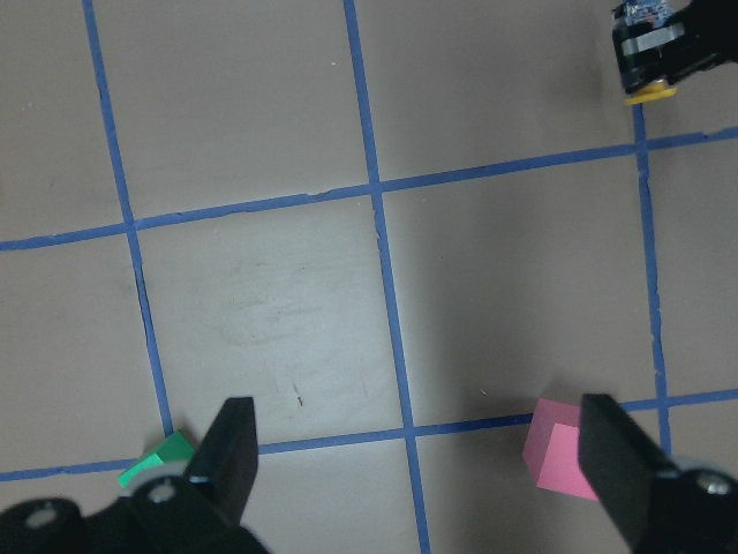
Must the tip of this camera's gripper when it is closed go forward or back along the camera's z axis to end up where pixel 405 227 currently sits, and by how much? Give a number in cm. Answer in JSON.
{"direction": "forward", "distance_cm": 34.0}

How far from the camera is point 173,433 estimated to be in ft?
1.766

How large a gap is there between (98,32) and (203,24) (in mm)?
99

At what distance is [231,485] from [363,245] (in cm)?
39.0

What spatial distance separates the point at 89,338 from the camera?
531 millimetres

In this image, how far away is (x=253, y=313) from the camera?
518mm

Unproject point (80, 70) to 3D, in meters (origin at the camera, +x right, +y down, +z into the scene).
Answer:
(-0.277, -0.190, 0.499)

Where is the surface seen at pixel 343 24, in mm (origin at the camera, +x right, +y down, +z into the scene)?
(-31, -223, 480)

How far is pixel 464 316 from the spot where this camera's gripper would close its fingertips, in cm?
35.4

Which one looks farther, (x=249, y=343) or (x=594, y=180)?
(x=249, y=343)

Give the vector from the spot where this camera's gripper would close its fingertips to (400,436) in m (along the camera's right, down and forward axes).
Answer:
(0.010, 0.118, 0.366)

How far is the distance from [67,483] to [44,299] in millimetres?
191

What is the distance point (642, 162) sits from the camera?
1.574 ft

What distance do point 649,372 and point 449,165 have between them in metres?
0.268

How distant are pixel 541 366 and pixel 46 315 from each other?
48.3cm

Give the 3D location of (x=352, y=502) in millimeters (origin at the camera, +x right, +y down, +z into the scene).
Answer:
(-26, 226, 536)

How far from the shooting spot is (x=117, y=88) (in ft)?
1.637

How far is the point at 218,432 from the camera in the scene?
0.123 m

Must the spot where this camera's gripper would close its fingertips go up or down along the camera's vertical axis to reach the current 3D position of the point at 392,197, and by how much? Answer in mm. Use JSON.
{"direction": "up", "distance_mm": 110}

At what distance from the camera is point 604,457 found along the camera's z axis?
0.418ft

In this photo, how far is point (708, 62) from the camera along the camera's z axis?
0.326 m

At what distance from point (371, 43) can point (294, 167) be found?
0.428 feet

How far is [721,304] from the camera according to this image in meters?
0.491
